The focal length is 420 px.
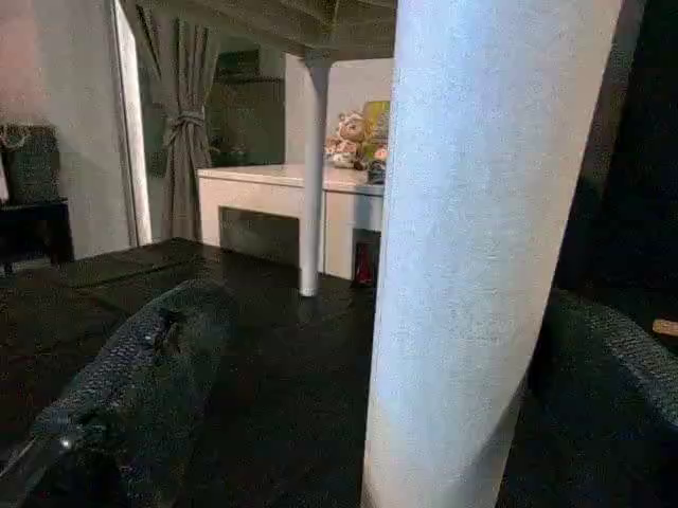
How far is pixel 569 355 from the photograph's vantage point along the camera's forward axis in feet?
0.260

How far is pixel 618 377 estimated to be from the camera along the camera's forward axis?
0.069 metres

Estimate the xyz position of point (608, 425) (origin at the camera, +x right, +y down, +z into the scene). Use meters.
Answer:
(0.046, 0.029, 0.071)

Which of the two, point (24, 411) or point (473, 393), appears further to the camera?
point (24, 411)

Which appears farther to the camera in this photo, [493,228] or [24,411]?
[24,411]

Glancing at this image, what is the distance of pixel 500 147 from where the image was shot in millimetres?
66

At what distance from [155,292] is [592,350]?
658mm

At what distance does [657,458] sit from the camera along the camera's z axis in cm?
6.2

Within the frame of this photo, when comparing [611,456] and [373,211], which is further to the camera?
[373,211]

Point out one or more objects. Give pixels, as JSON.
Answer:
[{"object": "tabletop", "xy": [286, 19]}]

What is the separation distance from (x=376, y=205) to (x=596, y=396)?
0.598 m

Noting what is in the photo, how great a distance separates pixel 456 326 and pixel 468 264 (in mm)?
12

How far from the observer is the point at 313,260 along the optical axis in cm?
58.6

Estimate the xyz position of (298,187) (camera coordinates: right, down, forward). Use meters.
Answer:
(-0.071, -0.123, 0.725)

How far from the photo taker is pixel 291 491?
0.299 meters

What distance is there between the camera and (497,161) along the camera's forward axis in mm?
67

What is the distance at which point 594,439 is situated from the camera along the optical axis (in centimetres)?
7.4
